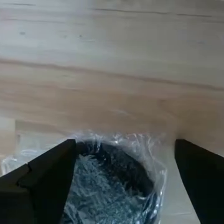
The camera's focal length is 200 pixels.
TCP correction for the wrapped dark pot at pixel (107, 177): Left: 0.010 m / down: 0.017 m.
